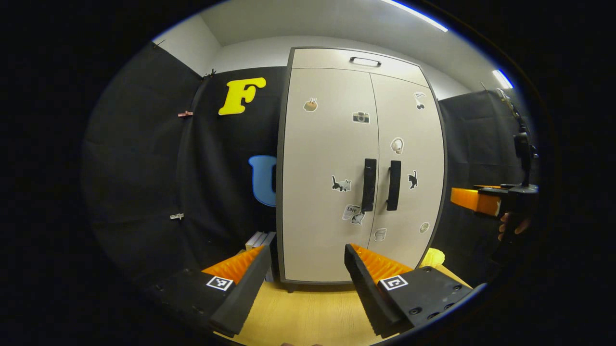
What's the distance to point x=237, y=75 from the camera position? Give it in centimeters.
~78.9 cm
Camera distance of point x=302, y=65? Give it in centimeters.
~38.7 cm
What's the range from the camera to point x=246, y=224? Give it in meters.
~0.827 m
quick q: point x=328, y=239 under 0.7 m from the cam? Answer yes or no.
yes
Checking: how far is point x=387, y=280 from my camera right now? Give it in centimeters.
~6.4 cm
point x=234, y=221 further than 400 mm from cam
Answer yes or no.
yes
